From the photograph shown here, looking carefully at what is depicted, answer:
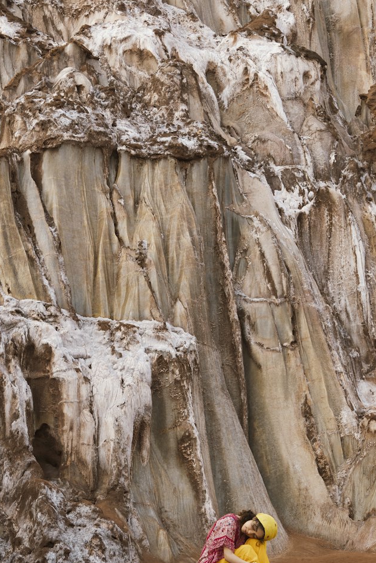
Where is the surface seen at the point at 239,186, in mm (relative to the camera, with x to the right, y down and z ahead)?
(1090, -2020, 17714)

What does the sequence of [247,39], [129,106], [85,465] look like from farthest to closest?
[247,39] → [129,106] → [85,465]

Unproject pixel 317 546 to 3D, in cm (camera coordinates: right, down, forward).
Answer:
(218, 445, 1390)

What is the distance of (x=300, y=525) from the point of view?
14.6 metres

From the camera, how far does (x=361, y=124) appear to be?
75.6 ft

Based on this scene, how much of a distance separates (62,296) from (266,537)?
23.3ft

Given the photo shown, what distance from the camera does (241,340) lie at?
15.8 meters

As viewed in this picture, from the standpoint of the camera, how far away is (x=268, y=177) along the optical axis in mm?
19495

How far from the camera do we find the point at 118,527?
34.4ft

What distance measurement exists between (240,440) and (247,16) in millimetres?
14003

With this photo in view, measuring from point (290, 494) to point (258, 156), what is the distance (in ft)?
27.5

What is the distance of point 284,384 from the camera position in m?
15.6

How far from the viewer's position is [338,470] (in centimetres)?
1519

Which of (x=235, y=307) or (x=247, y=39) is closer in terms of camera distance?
(x=235, y=307)

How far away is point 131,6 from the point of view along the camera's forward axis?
829 inches

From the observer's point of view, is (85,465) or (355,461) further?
(355,461)

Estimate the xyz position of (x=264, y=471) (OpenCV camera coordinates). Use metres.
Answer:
(1.38, 3.44, 15.01)

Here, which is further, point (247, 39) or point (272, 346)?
point (247, 39)

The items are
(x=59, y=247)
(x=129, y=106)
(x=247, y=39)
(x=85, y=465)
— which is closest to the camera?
(x=85, y=465)

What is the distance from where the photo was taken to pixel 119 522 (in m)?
10.7

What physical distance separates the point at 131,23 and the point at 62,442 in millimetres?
12043

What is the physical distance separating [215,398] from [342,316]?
5.65 m

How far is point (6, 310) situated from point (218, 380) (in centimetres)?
395
